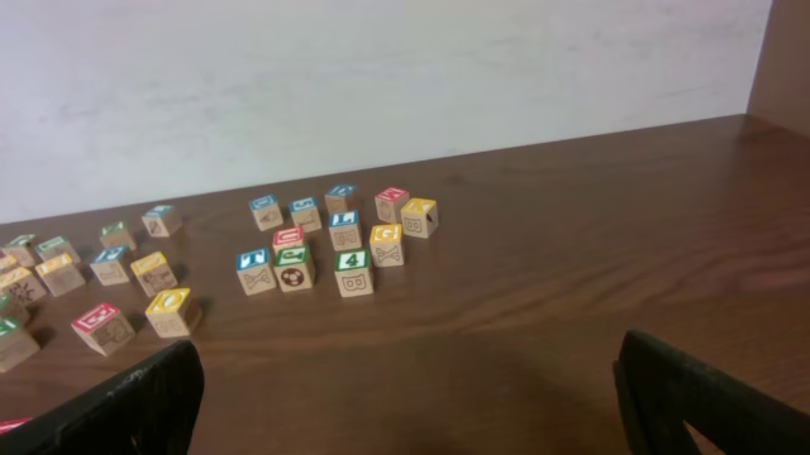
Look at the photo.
Prompt: Width across the cube seen at (352, 271), please.
Response: 1.2 inches.

Prompt: Give the 3D distance separating the block seen at (103, 327) and the cube seen at (352, 271).
Response: 8.4 inches.

